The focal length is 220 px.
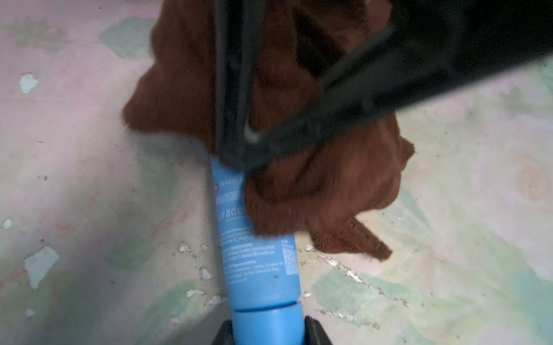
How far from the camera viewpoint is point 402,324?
0.330ft

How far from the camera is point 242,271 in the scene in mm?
78

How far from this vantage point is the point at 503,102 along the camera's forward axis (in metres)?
0.15

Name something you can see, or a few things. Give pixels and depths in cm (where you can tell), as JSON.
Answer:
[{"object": "brown cloth", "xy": [321, 190]}, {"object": "blue toothpaste tube", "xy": [259, 269], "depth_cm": 7.7}]

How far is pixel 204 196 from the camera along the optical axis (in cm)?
11.0

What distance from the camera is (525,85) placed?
155mm

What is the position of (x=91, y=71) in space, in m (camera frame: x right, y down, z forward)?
(-0.103, -0.052, 0.126)

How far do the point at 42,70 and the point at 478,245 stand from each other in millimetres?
251

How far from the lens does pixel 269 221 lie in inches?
3.04

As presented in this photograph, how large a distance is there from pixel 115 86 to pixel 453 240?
0.648ft

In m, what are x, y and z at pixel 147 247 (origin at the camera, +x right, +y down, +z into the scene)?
(-0.060, 0.033, 0.100)

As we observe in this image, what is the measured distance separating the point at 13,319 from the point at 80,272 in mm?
29

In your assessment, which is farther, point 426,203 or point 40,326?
point 426,203

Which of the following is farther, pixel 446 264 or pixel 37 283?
pixel 446 264

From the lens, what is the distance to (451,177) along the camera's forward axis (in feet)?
0.42

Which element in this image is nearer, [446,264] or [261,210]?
[261,210]

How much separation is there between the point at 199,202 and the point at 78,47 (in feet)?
0.37

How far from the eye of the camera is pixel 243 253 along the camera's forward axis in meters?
0.08
